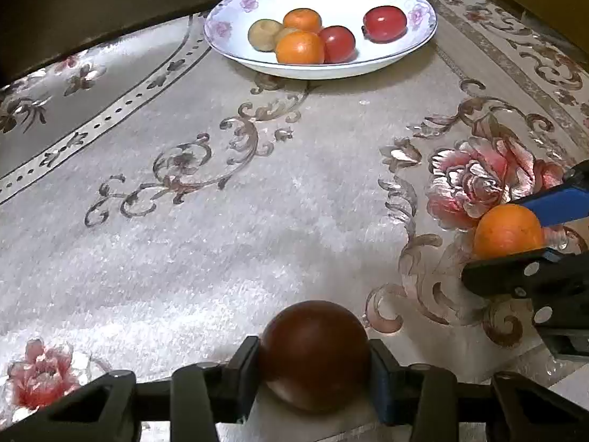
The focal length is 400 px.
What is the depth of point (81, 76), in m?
0.29
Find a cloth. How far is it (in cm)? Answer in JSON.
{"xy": [203, 215], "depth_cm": 20.7}
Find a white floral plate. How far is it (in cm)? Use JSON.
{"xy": [256, 62], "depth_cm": 22.7}
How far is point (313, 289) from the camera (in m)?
0.18
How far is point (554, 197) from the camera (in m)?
0.15
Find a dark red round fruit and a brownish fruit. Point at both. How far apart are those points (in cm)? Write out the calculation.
Dark red round fruit: at (314, 354), depth ≈ 12.3 cm
Brownish fruit: at (265, 33), depth ≈ 25.9 cm
Difference in the image plane ≈ 19.7 cm
Depth difference = 25.9 - 12.3 = 13.6 cm
Total distance = sqrt(difference in the image plane^2 + depth difference^2) = sqrt(19.7^2 + 13.6^2) = 23.9 cm
